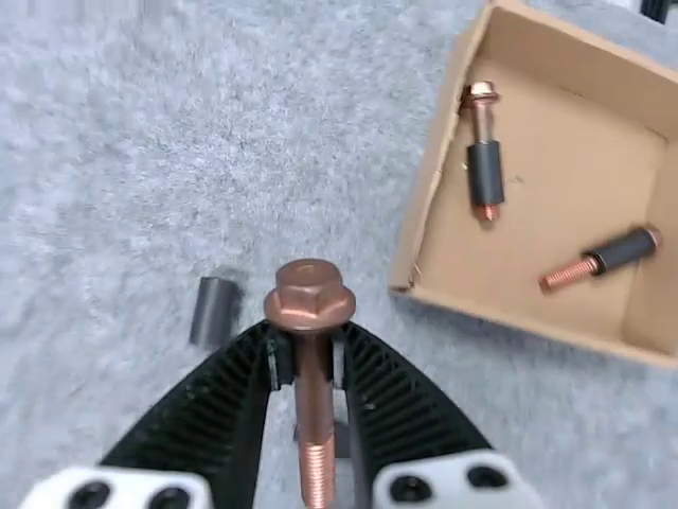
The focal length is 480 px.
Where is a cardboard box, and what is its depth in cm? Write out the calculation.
Position in the image: (423, 223)
Edge pixels: (530, 331), (610, 43)
Span in pixels = √((610 - 530)² + (331 - 43)²) = 299 px
Actual span ≈ 14.8 cm
Depth = focal length × actual span / span in pixels = 480 × 14.8 / 299 = 23.8 cm
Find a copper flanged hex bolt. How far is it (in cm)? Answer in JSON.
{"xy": [308, 300], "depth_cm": 11.9}
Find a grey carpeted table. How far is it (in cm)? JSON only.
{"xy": [128, 159], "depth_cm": 23.5}
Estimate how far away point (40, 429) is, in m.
0.222
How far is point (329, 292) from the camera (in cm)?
12.0
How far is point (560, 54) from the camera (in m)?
0.248
